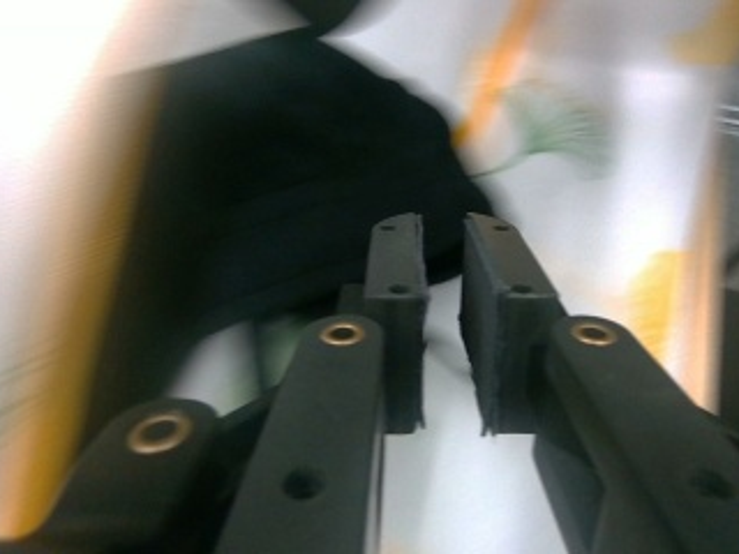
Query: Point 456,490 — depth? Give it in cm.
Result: 13.1 cm
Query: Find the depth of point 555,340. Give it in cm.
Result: 7.1 cm
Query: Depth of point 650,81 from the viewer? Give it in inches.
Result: 7.8 in
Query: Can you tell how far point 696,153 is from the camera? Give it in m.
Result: 0.176 m
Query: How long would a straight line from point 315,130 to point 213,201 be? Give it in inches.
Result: 1.9 in
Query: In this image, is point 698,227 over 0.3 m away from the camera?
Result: no
